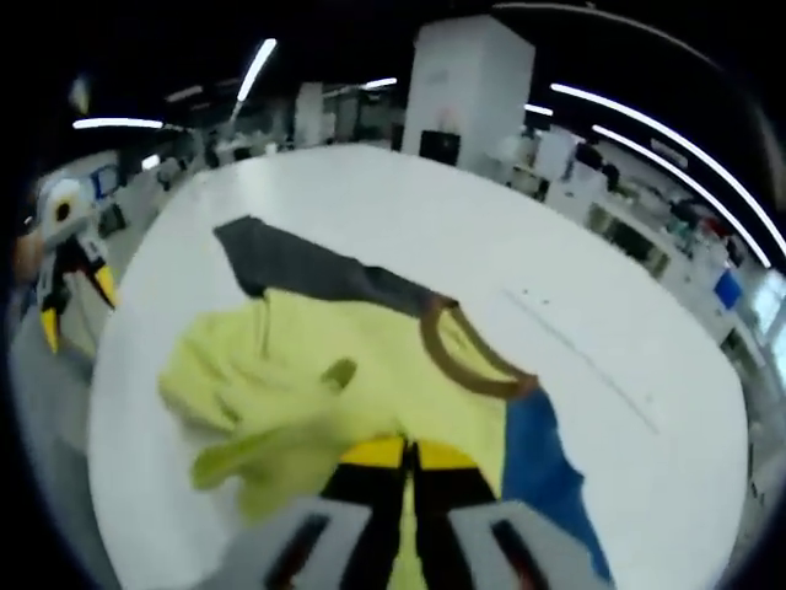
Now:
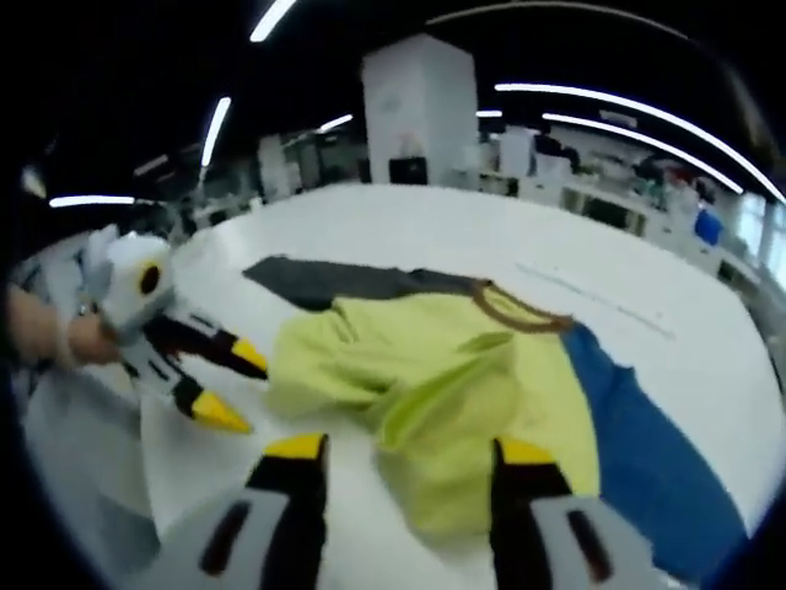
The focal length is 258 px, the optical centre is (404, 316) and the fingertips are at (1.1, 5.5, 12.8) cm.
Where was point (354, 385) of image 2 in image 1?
[215, 401]
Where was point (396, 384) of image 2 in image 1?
[244, 419]
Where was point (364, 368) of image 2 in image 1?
[230, 386]
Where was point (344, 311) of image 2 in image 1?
[270, 305]
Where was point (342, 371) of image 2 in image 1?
[213, 380]
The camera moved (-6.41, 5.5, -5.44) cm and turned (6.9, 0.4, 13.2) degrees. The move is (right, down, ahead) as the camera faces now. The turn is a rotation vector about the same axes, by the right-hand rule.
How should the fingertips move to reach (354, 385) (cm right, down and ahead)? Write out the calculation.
Match in image 1: (215, 401)
Lens distortion: too large to triangulate
Estimated depth ≈ 18.6 cm
Right of the camera ≈ -3.8 cm
Down from the camera ≈ 5.2 cm
From the fingertips = (right, down, depth) − fingertips = (-3.8, 5.2, 18.6) − (1.1, 5.5, 12.8) = (-4.9, -0.3, 5.8) cm
Would closing now pinch that exact spot? no
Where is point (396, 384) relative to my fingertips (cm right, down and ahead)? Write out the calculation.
Match in image 1: (244, 419)
Lens distortion: too large to triangulate
Estimated depth ≈ 17.0 cm
Right of the camera = (x − centre x) × depth ÷ focal length = (396 − 404) × 17.0 ÷ 258 = -0.5 cm
Down from the camera = (y − centre y) × depth ÷ focal length = (384 − 316) × 17.0 ÷ 258 = 4.5 cm
From the fingertips = (right, down, depth) − fingertips = (-0.5, 4.5, 17.0) − (1.1, 5.5, 12.8) = (-1.6, -1.0, 4.2) cm
Would closing now pinch that exact spot? no
